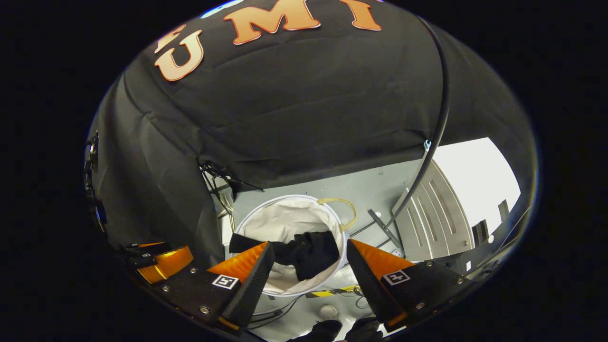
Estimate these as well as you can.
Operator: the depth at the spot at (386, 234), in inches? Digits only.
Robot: 30.5
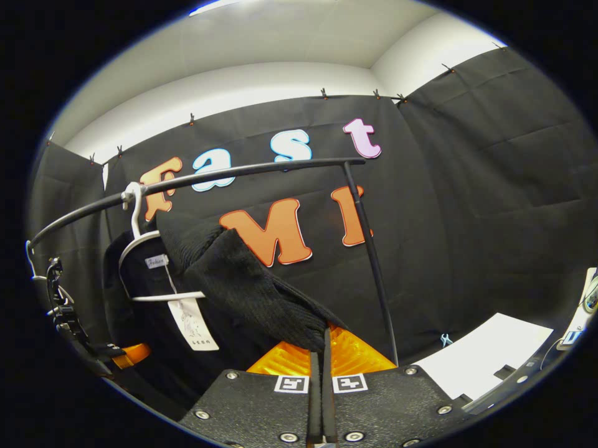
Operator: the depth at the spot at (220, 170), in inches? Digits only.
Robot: 12.8
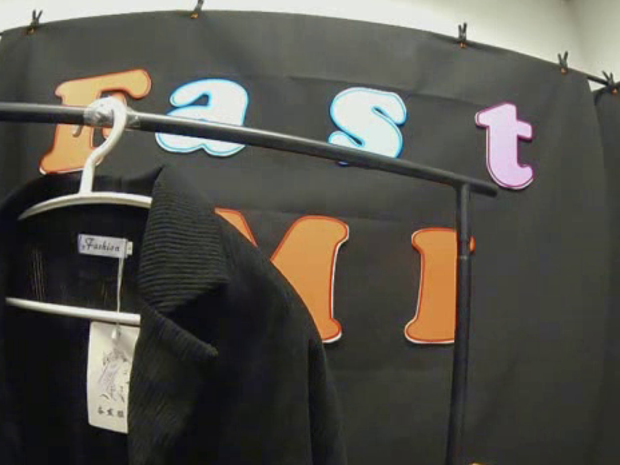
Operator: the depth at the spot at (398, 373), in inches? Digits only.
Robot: 39.4
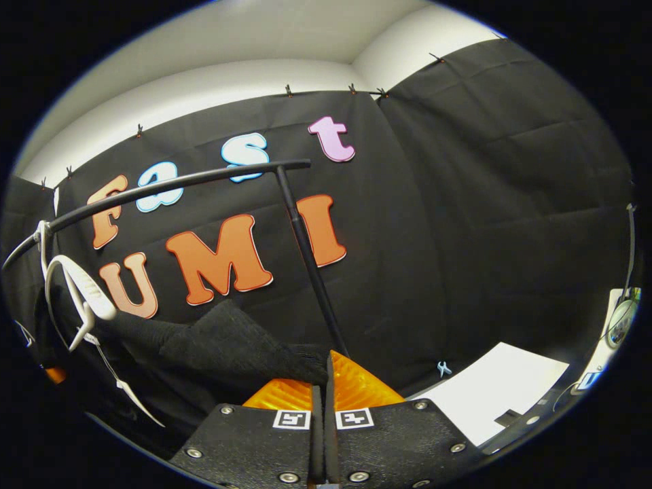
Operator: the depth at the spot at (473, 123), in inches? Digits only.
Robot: 30.4
